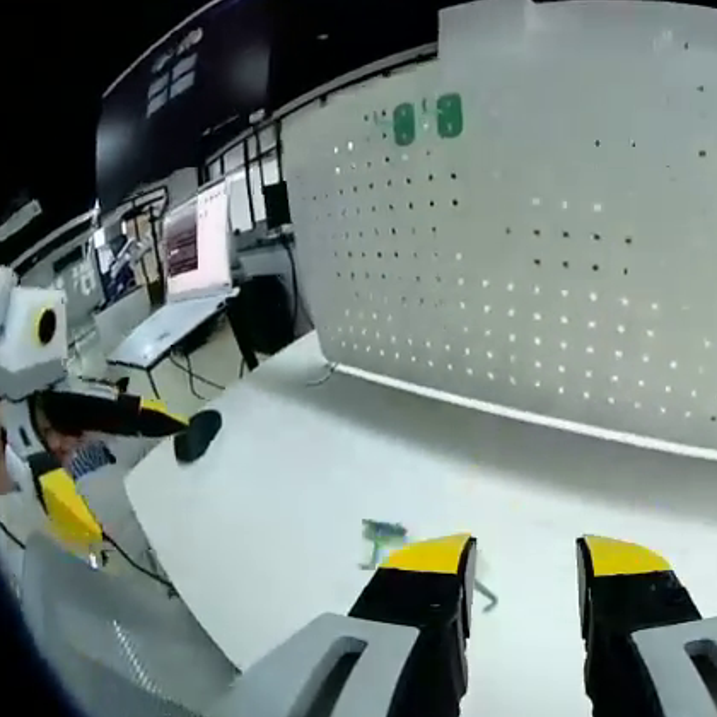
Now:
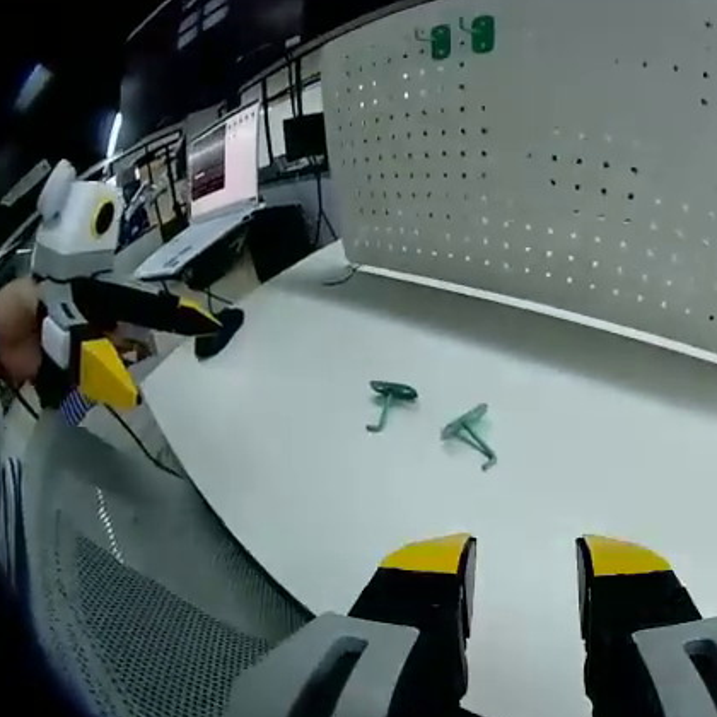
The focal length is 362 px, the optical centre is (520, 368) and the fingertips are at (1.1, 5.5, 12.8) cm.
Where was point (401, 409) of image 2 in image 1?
[391, 543]
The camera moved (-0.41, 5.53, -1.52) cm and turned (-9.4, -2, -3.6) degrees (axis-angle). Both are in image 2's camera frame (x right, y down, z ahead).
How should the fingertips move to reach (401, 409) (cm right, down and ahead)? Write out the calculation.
In image 1: (391, 543)
Lens distortion: too large to triangulate
Estimated depth ≈ 29.9 cm
Right of the camera ≈ -10.2 cm
Down from the camera ≈ 3.6 cm
From the fingertips = (right, down, depth) - fingertips = (-10.2, 3.6, 29.9) - (1.1, 5.5, 12.8) = (-11.3, -1.9, 17.1) cm
Between the fingers? no
